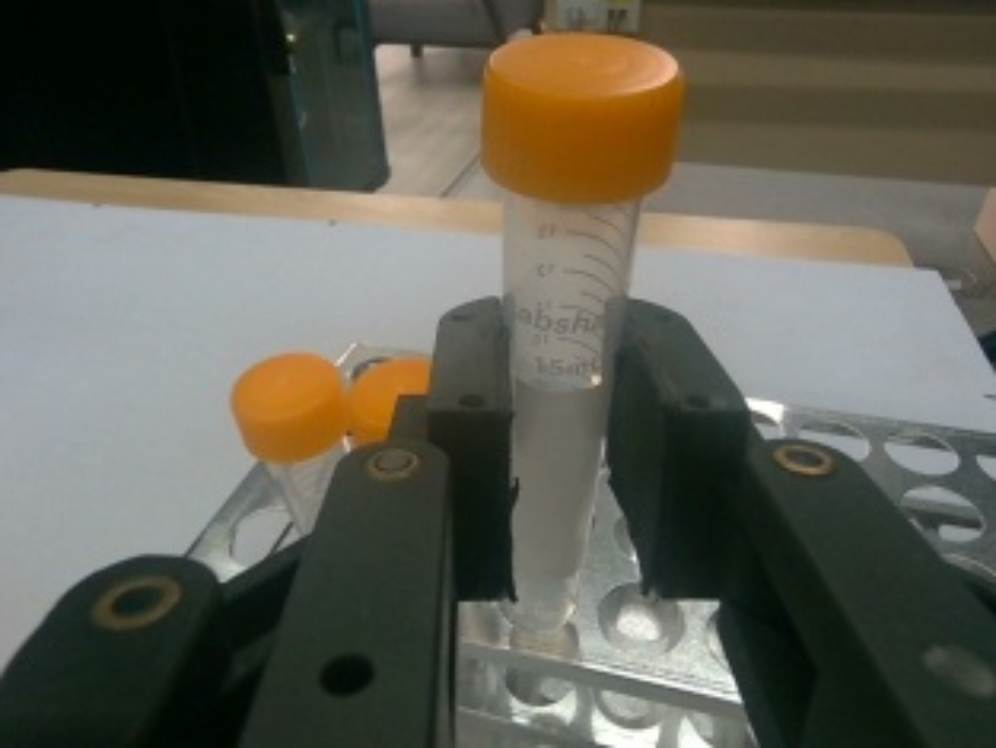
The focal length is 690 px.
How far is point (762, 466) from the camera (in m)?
0.071
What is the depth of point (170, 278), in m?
0.438
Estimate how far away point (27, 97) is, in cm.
128.2
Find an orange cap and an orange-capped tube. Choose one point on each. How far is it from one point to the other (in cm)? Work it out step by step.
Orange cap: at (580, 106), depth ≈ 5.8 cm
Orange-capped tube: at (392, 377), depth ≈ 12.7 cm
Offset in the image plane ≈ 3.6 cm
Depth offset = 12.7 - 5.8 = 6.9 cm
Total distance = sqrt(offset in the image plane^2 + depth offset^2) = sqrt(3.6^2 + 6.9^2) = 7.8 cm
